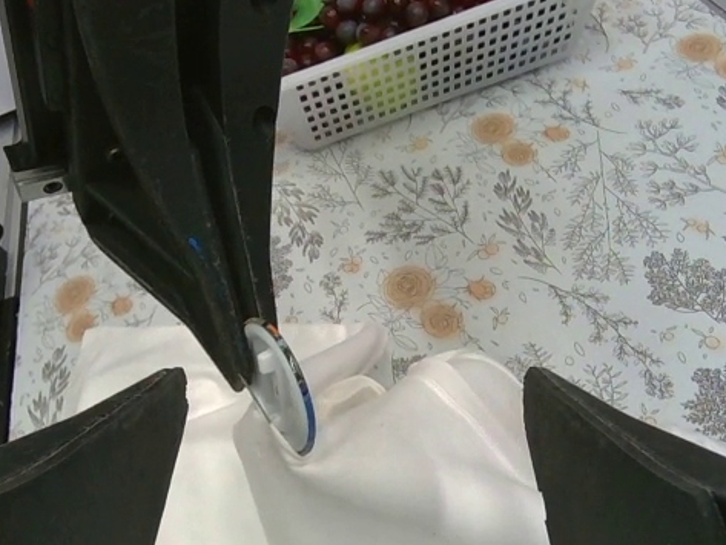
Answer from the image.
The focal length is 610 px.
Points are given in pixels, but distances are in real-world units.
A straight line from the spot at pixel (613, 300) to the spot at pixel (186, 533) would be 33.0 cm long.
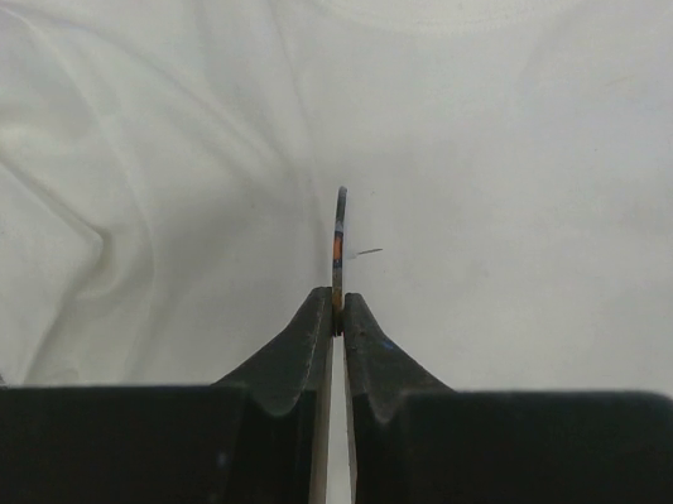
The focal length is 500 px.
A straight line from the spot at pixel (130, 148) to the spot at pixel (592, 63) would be 18.7 cm long.
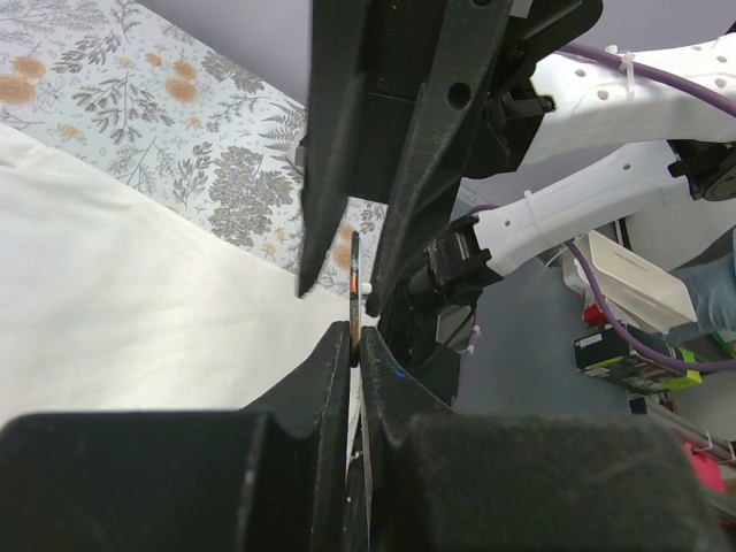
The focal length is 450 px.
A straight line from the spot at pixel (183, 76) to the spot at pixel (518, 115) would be 48.1 cm long.
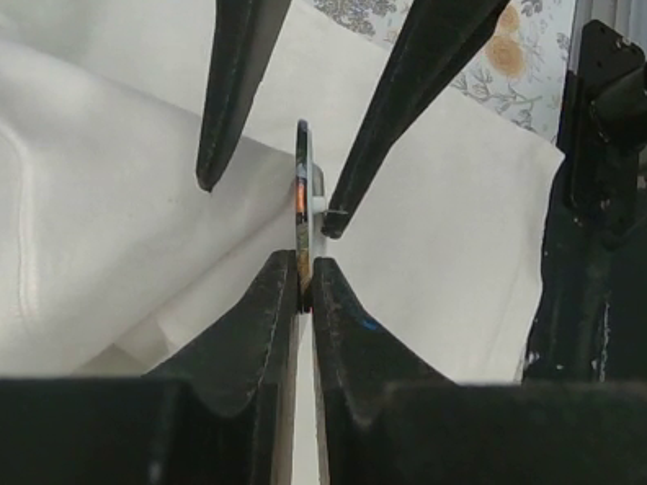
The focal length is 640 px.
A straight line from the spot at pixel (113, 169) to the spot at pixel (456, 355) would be 28.7 cm long.
